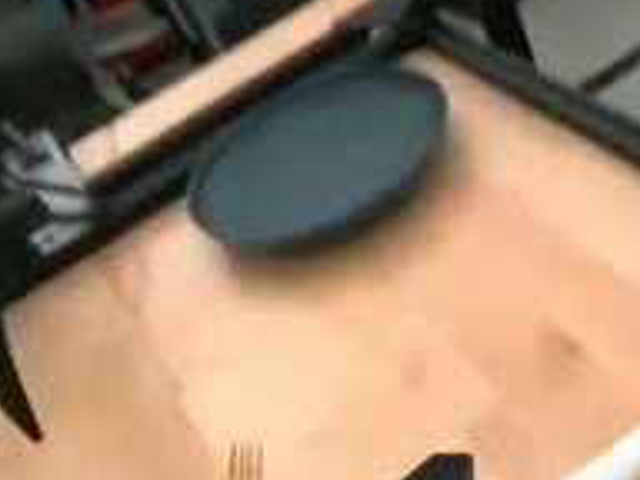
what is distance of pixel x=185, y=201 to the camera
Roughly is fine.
84 cm or so.
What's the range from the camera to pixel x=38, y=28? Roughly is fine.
It's roughly 300 cm from the lens.
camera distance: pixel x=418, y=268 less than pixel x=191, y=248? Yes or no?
Yes.
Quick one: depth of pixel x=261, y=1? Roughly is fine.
That's 253 cm.
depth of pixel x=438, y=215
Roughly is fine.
The camera is 70 cm from pixel x=438, y=215.
